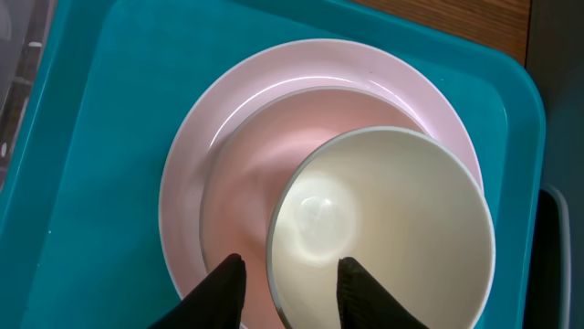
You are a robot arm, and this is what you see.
- Checking: how far is the point at 109,299 from the point at 173,78? Give it in centimeters.
- around 12.6 centimetres
- Pick the nearer of the point at 173,78 and the point at 554,86.
- the point at 173,78
- What depth would a depth sensor at the camera report for the point at 170,176? Give it in centimeters.
- around 14.7 centimetres
- Find the distance between the point at 109,299 and the camera. Give it in centimeters.
- around 15.7 centimetres
- From where this photo was taken, how far away is the point at 139,288? Give it in centimeters.
- around 16.0 centimetres
- Give me the depth of the point at 26,152. Give it in centimeters.
- around 14.3 centimetres
